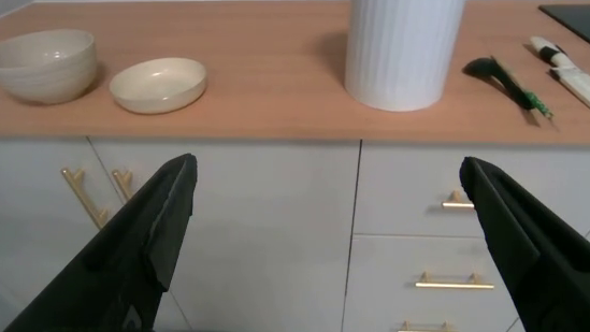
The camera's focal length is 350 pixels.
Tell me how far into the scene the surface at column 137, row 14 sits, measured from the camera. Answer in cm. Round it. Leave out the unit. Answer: 80
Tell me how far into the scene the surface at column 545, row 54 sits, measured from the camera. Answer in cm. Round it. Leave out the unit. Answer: 55
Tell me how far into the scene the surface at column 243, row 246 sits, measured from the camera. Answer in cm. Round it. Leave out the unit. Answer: 64
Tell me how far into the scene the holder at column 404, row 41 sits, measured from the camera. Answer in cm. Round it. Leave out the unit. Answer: 39
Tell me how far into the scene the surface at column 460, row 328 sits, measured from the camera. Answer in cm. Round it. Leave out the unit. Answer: 82
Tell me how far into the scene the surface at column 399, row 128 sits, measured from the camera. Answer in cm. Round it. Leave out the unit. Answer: 42
